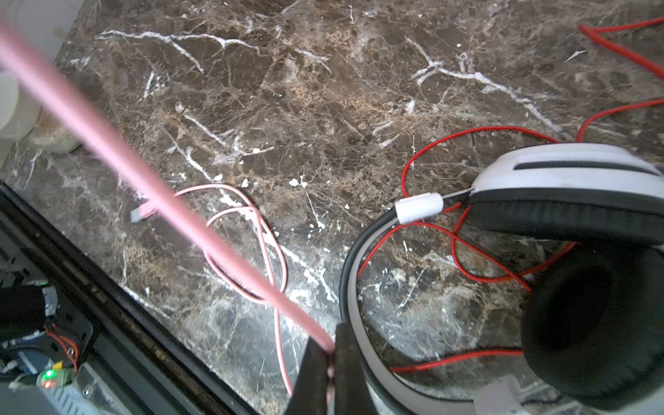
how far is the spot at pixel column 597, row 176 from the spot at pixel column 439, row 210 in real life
8 cm
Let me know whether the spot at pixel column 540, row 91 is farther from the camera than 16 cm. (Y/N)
Y
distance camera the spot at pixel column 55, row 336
29 cm
